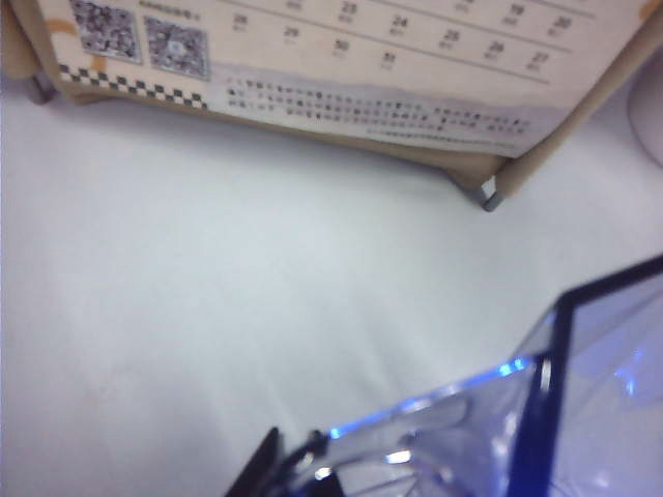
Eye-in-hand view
Q1. Distance of the surface at [536, 94] from camera < 0.28 metres? True or false?
A1. true

Q2. which is nearer, the surface at [530, 93] or the surface at [461, 314]
A2. That would be the surface at [530, 93].

Q3. How far away from the viewer does the surface at [288, 95] sit?
A3. I'd estimate 0.155 metres.

Q4. So how far away from us is the surface at [226, 230] in this picture?
A4. 0.181 metres from the camera.

Q5. Of the surface at [550, 435] and the surface at [636, 280], which lies nearer to the camera?
A5. The surface at [550, 435] is the nearer one.

